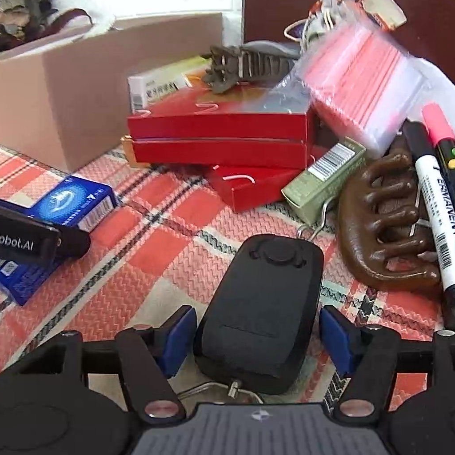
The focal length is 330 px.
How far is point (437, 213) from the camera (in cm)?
16.7
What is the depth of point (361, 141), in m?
0.216
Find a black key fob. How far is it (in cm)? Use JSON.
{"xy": [262, 313], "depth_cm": 12.8}
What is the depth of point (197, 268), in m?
0.192
